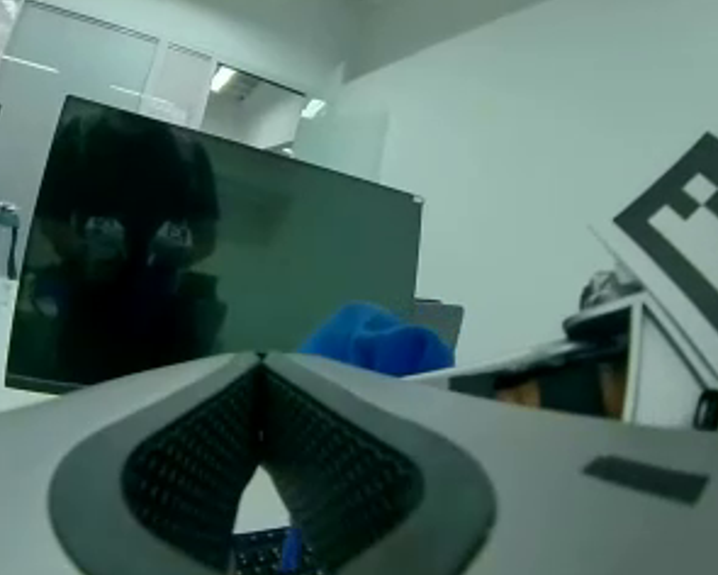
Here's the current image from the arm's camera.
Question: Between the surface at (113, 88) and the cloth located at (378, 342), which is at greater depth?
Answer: The surface at (113, 88).

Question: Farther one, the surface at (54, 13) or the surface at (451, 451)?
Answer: The surface at (54, 13).

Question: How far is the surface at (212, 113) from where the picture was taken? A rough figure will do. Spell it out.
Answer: Two hundred sixty-six centimetres.

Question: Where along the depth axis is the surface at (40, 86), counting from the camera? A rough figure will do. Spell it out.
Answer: One hundred sixty-eight centimetres.

